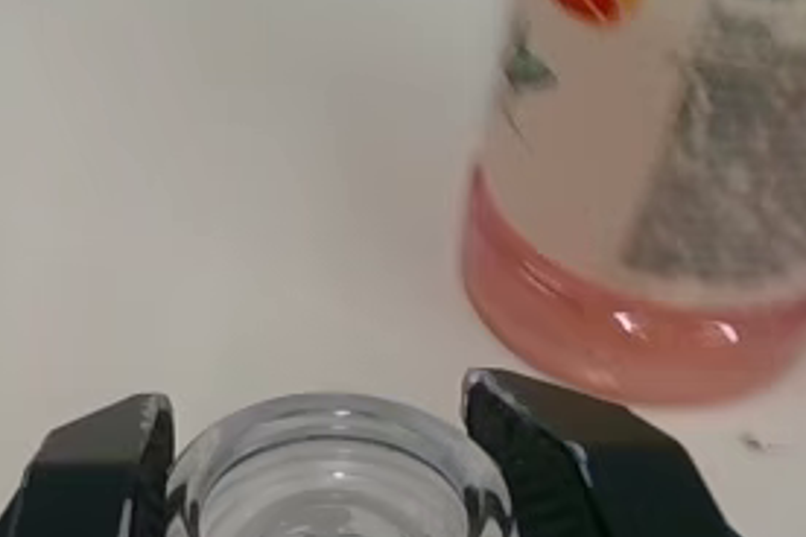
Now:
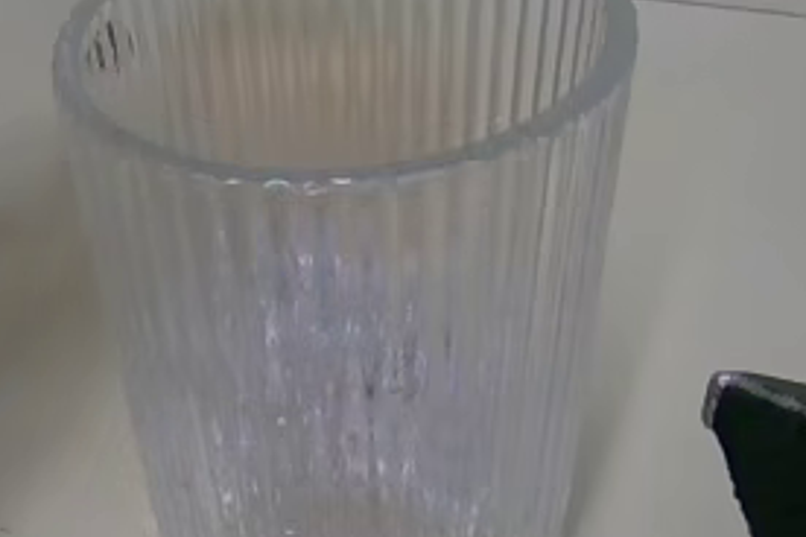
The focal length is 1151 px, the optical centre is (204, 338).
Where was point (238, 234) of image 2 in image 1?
out of view
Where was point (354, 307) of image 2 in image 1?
out of view
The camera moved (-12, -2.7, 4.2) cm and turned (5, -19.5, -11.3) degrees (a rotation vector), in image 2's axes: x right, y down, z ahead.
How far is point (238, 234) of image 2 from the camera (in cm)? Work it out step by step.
Same point in image 1: out of view, so can't triangulate
Depth ≈ 12.0 cm
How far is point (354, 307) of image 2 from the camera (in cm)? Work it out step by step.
Same point in image 1: out of view, so can't triangulate
Depth ≈ 12.4 cm
